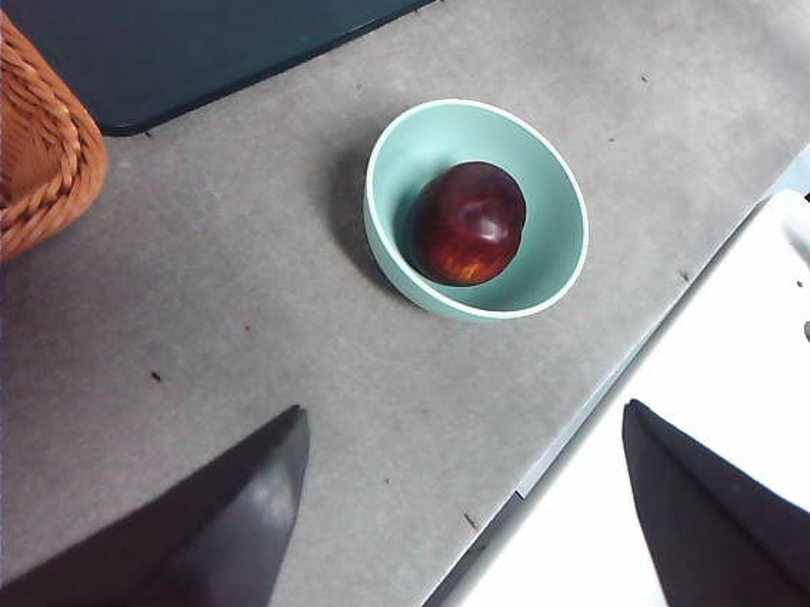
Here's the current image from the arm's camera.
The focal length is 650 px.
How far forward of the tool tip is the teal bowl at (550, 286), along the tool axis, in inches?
8.0 inches

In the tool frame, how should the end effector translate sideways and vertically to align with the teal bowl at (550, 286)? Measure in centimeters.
right 4.2 centimeters; down 5.6 centimeters

